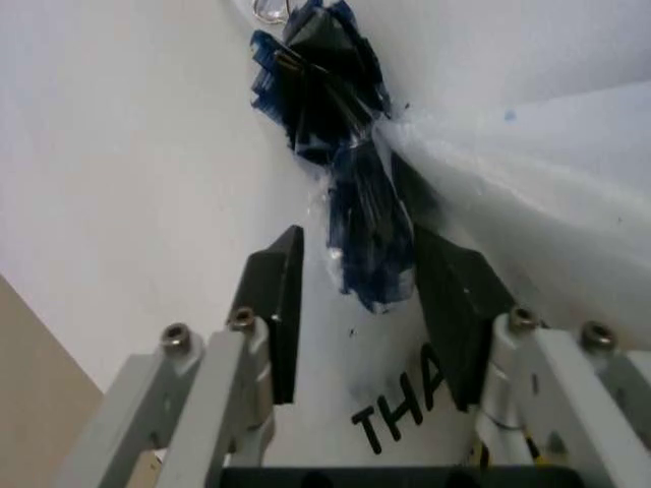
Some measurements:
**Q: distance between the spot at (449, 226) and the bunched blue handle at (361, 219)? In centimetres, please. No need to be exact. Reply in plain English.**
Straight-line distance, the spot at (449, 226) to the bunched blue handle at (361, 219): 5 centimetres.

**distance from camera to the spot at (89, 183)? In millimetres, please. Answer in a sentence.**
In camera coordinates, the spot at (89, 183) has a depth of 328 millimetres.

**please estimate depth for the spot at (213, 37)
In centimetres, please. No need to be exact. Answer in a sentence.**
Looking through the camera, the spot at (213, 37) is about 18 centimetres away.

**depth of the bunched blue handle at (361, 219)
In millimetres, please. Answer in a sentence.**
Seen from the camera, the bunched blue handle at (361, 219) lies at a depth of 127 millimetres.

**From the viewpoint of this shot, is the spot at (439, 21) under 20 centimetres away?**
yep

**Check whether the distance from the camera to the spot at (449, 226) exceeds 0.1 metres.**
yep

